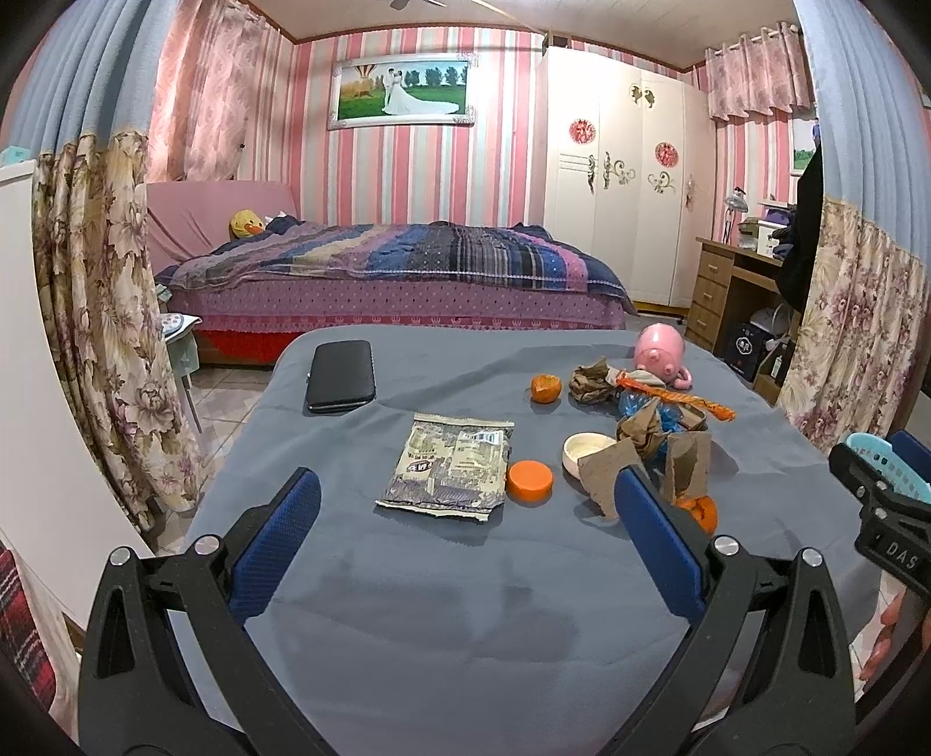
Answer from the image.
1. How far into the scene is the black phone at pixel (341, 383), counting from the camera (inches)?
Approximately 16.0 in.
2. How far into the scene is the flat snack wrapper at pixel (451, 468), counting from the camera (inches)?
Approximately 11.3 in.
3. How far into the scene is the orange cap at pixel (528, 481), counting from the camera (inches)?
Approximately 11.2 in.
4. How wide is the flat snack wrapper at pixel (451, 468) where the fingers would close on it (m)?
Approximately 0.093 m.
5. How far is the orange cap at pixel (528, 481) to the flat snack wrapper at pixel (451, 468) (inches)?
Approximately 2.6 in.
